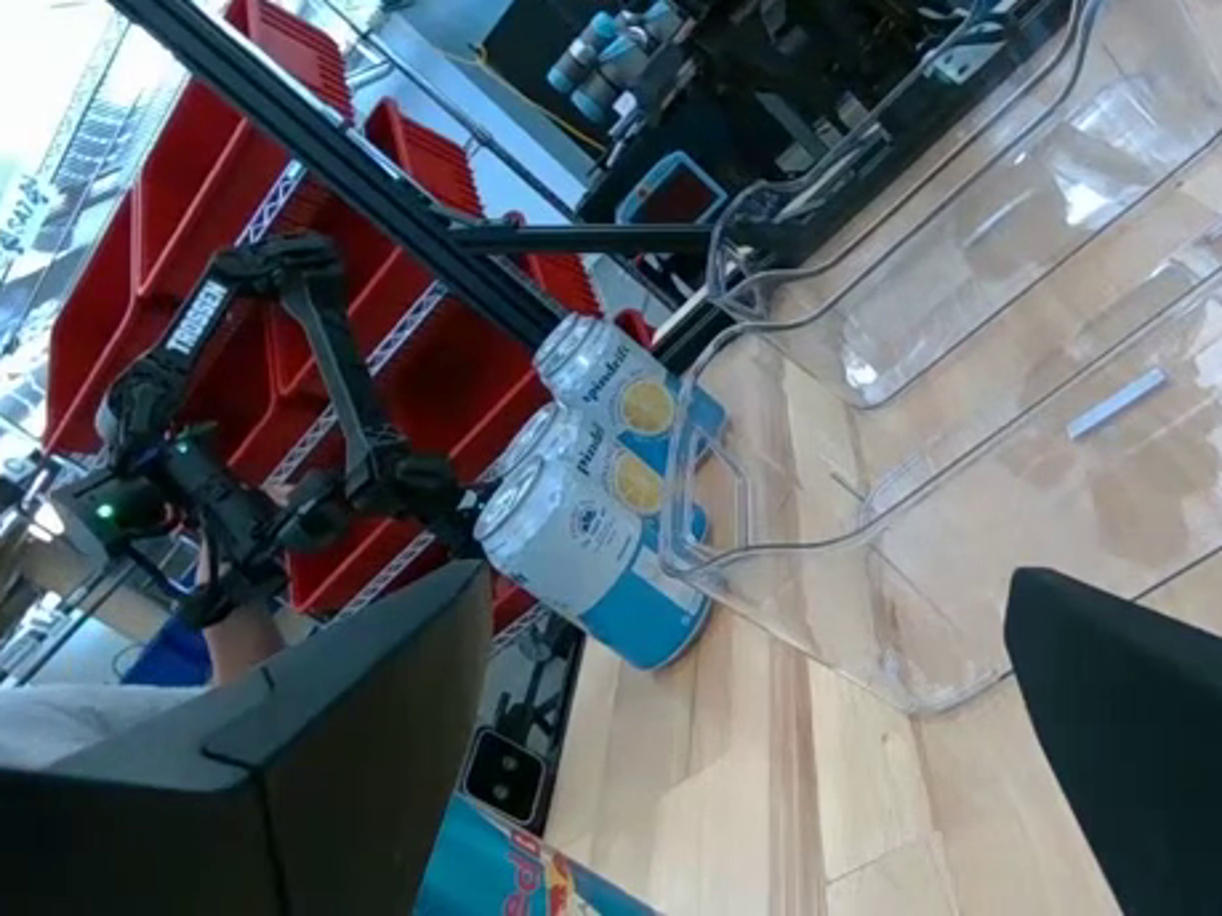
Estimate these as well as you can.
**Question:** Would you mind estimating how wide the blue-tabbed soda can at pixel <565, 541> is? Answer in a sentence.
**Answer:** A grasp on the blue-tabbed soda can at pixel <565, 541> requires a jaw opening of about 6.2 centimeters.

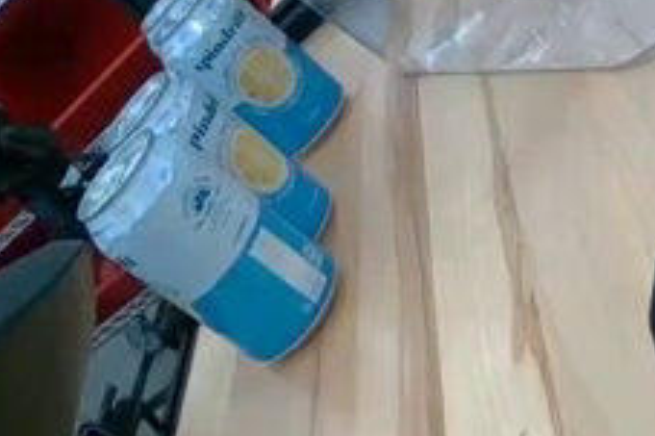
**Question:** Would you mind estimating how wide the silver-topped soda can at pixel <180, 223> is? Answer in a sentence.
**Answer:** A grasp on the silver-topped soda can at pixel <180, 223> requires a jaw opening of about 6.2 centimeters.

